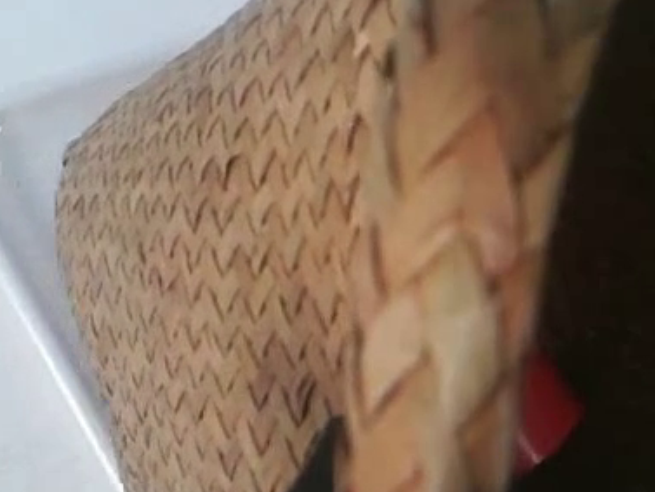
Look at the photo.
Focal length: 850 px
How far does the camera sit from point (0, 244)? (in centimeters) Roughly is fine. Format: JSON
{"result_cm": 32}
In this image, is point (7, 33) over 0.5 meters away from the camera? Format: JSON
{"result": false}
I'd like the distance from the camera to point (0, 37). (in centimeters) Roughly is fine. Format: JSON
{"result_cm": 34}
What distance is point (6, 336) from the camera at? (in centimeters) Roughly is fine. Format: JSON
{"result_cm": 31}
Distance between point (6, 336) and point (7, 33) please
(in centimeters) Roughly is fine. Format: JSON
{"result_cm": 12}
